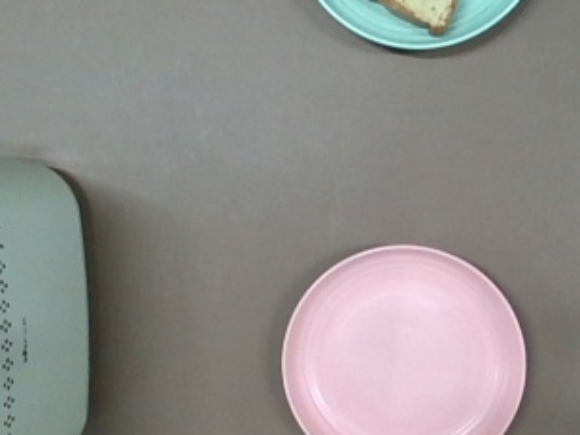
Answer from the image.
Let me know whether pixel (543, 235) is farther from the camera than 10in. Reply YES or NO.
YES.

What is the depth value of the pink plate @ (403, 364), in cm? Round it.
Around 60cm.

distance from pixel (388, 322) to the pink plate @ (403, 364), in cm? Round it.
Approximately 4cm.

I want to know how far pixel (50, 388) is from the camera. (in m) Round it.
Its depth is about 0.56m.

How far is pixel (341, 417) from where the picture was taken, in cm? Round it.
Estimated at 61cm.

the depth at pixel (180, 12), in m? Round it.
0.62m.

